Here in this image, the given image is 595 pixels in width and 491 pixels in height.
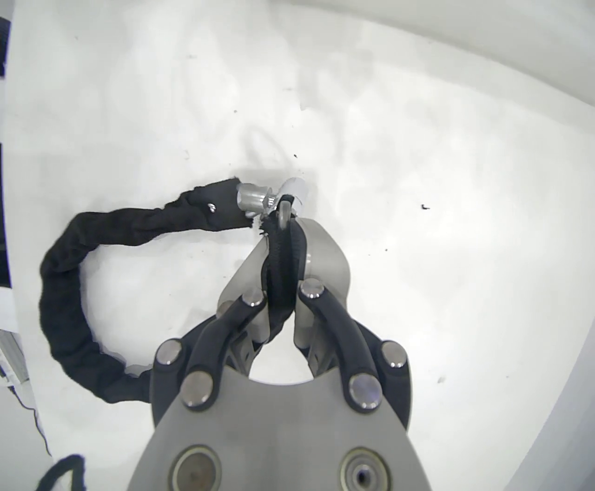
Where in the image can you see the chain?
[115, 223]

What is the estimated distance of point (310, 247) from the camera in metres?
0.086

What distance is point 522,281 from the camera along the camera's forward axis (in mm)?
192

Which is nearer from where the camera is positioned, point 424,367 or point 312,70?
point 312,70

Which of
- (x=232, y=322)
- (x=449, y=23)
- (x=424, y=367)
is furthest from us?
(x=424, y=367)

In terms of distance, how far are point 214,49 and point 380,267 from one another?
208 mm

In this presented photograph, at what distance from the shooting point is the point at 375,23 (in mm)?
148

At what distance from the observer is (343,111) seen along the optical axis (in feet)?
0.527

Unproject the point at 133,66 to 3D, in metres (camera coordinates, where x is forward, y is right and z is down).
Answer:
(0.151, -0.112, -0.126)

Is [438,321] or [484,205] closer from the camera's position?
[484,205]

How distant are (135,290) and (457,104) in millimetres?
300

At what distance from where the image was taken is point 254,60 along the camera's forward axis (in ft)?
0.501

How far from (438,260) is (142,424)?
32.0cm

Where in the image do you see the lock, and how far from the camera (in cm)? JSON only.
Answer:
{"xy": [251, 197], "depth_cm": 14.0}

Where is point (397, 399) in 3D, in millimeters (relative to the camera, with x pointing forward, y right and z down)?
(60, 31, 45)

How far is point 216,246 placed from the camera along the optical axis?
0.178m

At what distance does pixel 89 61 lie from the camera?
0.149 meters

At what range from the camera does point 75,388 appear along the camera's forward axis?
0.656 ft

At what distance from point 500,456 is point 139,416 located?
42.8 cm
